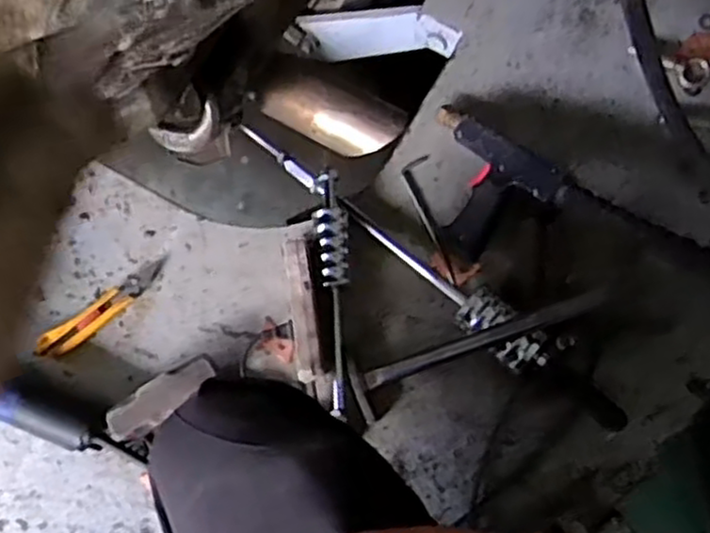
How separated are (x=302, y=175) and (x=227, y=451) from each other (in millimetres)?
469

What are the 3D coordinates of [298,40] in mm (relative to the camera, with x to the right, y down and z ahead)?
(-99, -393, 1292)

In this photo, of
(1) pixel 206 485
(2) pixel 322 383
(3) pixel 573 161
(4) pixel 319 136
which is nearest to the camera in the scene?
(1) pixel 206 485

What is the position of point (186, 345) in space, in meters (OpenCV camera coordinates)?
(-0.210, 0.098, 0.933)

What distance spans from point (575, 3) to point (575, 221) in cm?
36.9

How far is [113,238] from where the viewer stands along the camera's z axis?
965 millimetres

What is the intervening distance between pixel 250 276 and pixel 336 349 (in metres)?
0.149

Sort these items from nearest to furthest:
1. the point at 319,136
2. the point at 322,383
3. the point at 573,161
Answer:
1. the point at 319,136
2. the point at 322,383
3. the point at 573,161

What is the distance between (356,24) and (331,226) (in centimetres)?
43.7

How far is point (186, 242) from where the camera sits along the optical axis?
964 mm

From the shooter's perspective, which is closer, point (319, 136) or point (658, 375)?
point (319, 136)

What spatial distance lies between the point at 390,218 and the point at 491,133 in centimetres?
16.5

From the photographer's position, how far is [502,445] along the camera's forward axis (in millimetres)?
895

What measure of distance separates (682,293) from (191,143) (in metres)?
0.595

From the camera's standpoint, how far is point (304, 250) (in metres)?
0.904

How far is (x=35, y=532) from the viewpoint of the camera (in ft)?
2.884

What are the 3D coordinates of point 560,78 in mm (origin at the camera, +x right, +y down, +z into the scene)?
(285, -260, 1031)

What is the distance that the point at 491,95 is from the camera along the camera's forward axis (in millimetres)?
1021

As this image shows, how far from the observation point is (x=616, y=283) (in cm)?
87.5

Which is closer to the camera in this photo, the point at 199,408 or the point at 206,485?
the point at 206,485

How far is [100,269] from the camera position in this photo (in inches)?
37.57

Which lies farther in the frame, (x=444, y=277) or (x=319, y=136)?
(x=444, y=277)

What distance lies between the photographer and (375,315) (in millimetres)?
939
